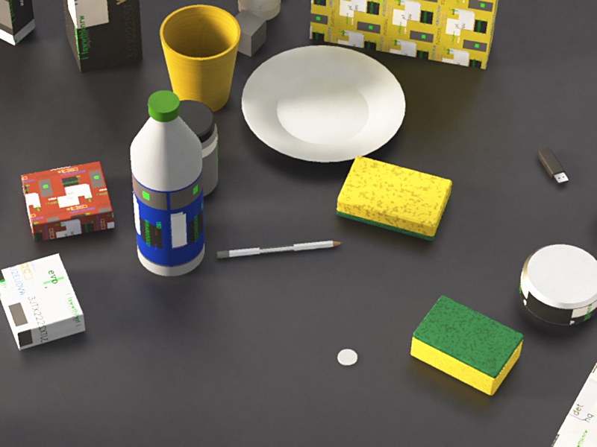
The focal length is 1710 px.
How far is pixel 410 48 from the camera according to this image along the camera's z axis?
6.521ft

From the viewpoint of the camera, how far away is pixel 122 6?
6.264ft

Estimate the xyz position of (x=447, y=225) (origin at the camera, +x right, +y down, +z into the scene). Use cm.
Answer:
(15.9, 0.2, 182.9)

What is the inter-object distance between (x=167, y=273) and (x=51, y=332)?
14.1 cm

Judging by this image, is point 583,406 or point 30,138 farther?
point 30,138

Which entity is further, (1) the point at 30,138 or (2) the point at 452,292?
(1) the point at 30,138

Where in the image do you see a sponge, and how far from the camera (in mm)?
(466, 345), 1682 mm

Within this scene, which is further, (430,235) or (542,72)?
(542,72)

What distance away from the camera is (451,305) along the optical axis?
171.4 cm

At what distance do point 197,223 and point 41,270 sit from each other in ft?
0.544

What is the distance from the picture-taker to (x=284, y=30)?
79.53 inches

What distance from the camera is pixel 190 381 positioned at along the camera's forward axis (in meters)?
1.688

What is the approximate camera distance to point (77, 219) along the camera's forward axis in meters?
1.790

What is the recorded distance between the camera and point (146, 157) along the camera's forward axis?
165.5cm

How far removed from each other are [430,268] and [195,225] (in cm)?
25.4

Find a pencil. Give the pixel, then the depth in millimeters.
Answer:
[277, 249], 1793 millimeters

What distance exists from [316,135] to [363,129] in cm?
5.4

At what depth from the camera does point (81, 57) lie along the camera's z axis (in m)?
1.946

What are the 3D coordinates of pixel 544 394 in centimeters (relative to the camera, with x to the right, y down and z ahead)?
(24.2, 16.9, 168.9)
